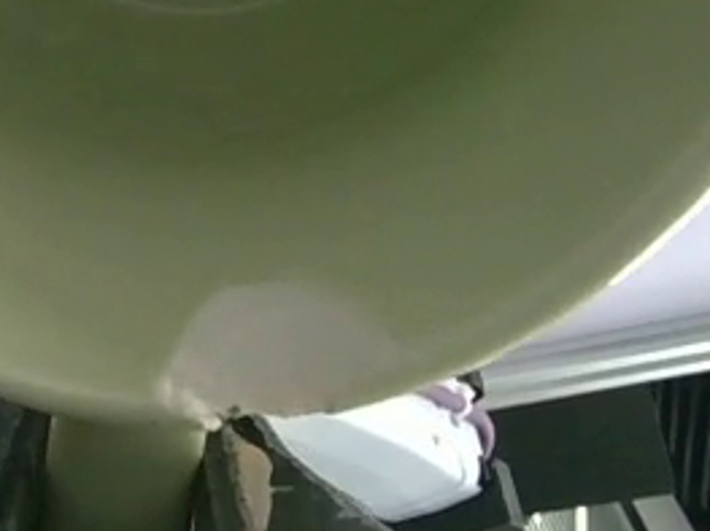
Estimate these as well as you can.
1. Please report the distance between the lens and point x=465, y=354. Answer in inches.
Approximately 3.8 inches
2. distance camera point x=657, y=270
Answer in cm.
Approximately 91.1 centimetres
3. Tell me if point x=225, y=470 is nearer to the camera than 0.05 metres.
No
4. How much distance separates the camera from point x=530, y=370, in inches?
Approximately 36.2 inches
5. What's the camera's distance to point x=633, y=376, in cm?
Approximately 93.7 centimetres
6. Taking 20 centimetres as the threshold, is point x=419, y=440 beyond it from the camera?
Yes
